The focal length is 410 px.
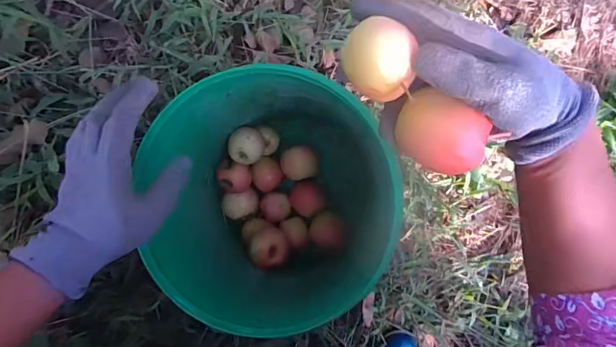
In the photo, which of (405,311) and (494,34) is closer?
(494,34)

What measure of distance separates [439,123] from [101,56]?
546 millimetres

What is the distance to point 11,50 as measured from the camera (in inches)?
22.27

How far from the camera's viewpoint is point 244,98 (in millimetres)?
496

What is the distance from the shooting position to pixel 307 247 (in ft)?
1.934

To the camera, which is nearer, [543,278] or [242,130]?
[543,278]

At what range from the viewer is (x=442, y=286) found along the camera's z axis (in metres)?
0.659

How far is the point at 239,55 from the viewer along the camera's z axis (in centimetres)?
65.6

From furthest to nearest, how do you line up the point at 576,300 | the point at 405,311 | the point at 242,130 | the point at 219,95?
the point at 405,311
the point at 242,130
the point at 219,95
the point at 576,300

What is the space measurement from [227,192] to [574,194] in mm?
424

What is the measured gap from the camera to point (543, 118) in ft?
0.907

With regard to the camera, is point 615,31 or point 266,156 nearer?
point 266,156

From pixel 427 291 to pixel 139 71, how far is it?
554 mm

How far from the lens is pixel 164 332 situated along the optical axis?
593 mm

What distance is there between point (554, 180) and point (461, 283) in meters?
0.401

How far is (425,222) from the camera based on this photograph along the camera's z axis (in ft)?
2.082

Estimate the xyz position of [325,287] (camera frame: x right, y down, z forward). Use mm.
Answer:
(24, 152, 546)

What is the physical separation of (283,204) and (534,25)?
1.643ft

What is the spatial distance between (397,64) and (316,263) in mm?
377

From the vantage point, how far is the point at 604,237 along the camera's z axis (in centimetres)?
29.7

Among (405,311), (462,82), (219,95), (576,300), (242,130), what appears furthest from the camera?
(405,311)

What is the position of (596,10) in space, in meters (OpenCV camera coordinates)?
(0.479, -0.270, 0.674)

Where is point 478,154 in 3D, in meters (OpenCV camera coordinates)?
(0.118, -0.013, 0.280)
